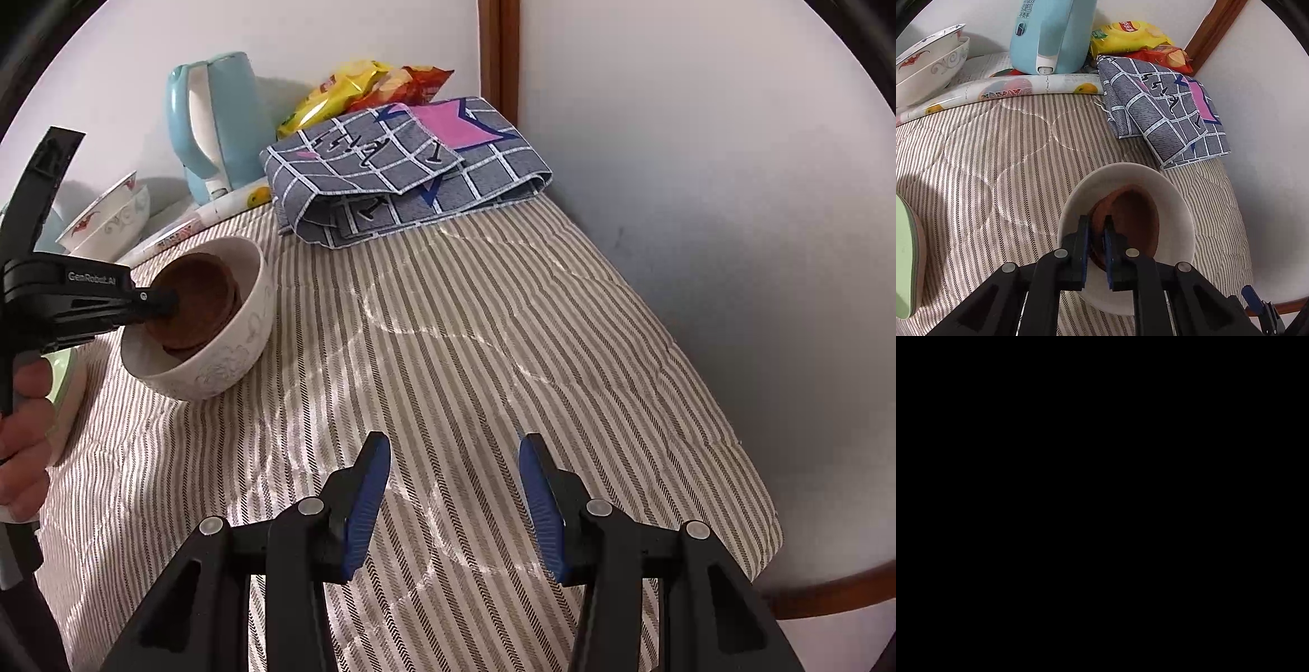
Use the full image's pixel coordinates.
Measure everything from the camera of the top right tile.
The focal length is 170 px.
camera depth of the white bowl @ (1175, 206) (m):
0.147
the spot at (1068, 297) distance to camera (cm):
12.1
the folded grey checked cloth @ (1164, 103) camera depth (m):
0.244
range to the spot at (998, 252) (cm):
12.1
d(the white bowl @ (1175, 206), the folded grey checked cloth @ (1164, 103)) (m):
0.171
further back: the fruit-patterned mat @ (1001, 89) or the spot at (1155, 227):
fruit-patterned mat @ (1001, 89)
